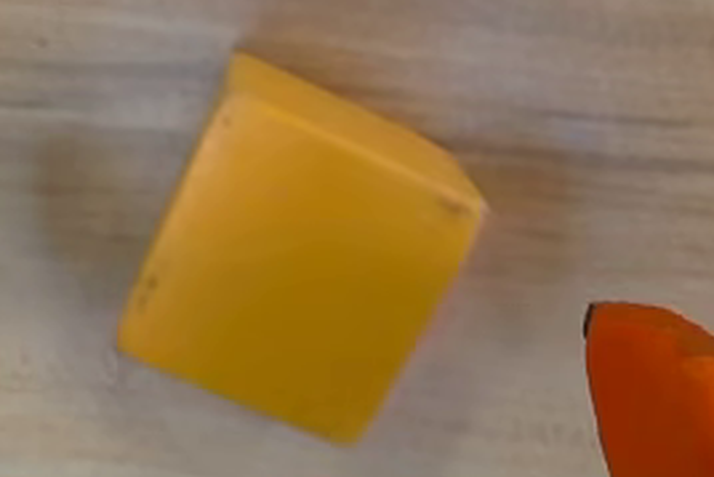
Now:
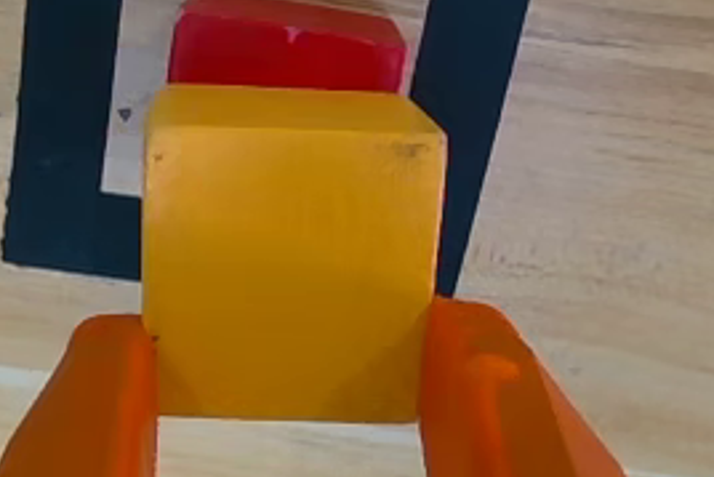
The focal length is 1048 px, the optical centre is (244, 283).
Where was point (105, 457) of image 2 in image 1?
on the gripper
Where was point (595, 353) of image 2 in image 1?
[129, 473]
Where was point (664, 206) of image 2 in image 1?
hidden
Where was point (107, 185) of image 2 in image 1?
out of view
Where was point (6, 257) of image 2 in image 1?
out of view
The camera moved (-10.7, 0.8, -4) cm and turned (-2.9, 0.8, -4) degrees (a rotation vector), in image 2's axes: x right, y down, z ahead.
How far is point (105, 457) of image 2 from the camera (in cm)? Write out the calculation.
In image 1: it moves with the camera, so can't triangulate
Depth ≈ 11.3 cm
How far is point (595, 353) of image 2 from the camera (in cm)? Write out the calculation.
In image 1: (129, 473)
Lens distortion: small
Without the rotation = (129, 473) rotated by (2.9, -0.8, 4) degrees = (104, 410)
Parallax in x = 104 − 595 = -491 px
Pixels from centre = 104 − 244 = -140 px
Depth = (focal length × move right − pixels from centre × move ahead) / parallax = (1048 × (-10.7) − (-140) × (-4)) / (-491) = (-11213.6 − 560) / (-491) = -11773.6 / (-491) = 24.0 cm
